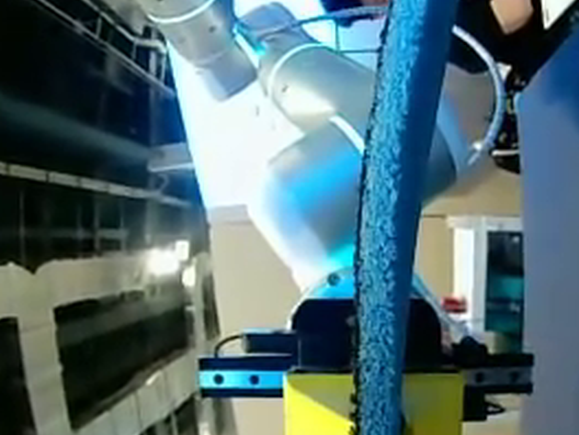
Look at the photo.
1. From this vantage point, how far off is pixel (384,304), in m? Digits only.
0.06
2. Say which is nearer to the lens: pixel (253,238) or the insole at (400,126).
insole at (400,126)
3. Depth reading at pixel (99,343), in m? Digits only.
5.13
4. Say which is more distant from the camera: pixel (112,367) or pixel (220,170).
pixel (112,367)
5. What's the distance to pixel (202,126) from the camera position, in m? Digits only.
1.90
